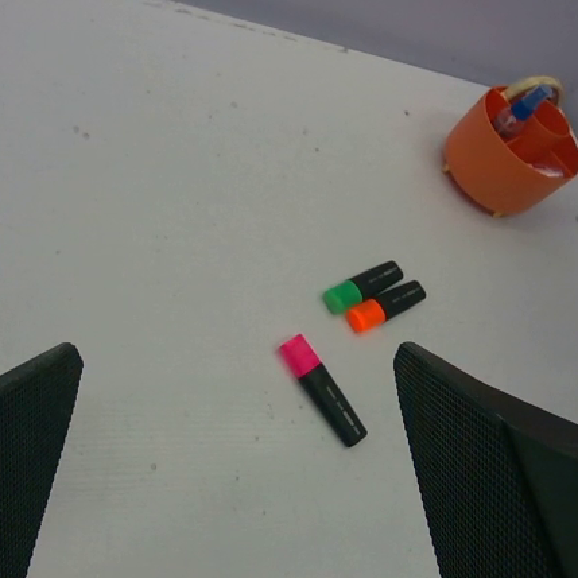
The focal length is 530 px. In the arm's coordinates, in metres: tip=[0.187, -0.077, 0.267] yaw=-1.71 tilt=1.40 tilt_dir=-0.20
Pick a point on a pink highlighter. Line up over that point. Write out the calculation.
Pink highlighter: at (298, 355)
Where the gripper would land: (110, 515)
Error right in the image ≈ 0.139 m
Error up in the image ≈ 0.135 m
Image right, in the arm's axes = (cos(yaw), sin(yaw)) = (cos(-1.71), sin(-1.71)) = (-0.139, -0.990)
Image up, in the arm's axes = (-sin(yaw), cos(yaw)) = (0.990, -0.139)
Move = error right × image right + error up × image up = 0.139 × (-0.139, -0.990) + 0.135 × (0.990, -0.139) = (0.114, -0.156) m
Goal = tip + move = (0.187, -0.077) + (0.114, -0.156) = (0.301, -0.233) m
Distance to move = √(0.114² + (-0.156)²) = 0.193 m
Lined up before moving (within 0.02 m)? 0.193 ≥ 0.02, so no
